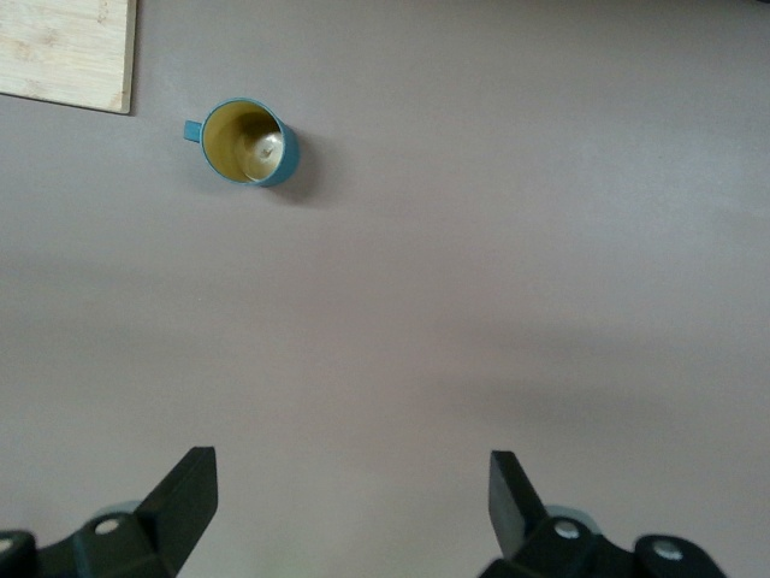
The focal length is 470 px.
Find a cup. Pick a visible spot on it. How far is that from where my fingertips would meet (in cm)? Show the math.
Where the fingertips would meet: pixel (357, 460), depth ≈ 16.4 cm
Cup: pixel (249, 147), depth ≈ 54.1 cm
Ahead = object depth − fingertip depth = 54.1 − 16.4 = 37.7 cm
Right of the fingertips ≈ -15.1 cm
Down from the fingertips ≈ -22.7 cm
Total distance = √(ahead² + right² + down²) = √(37.7² + (-15.1)² + (-22.7)²) = 46.5 cm
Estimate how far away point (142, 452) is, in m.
0.615
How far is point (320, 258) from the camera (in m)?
0.566
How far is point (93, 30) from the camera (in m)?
0.507
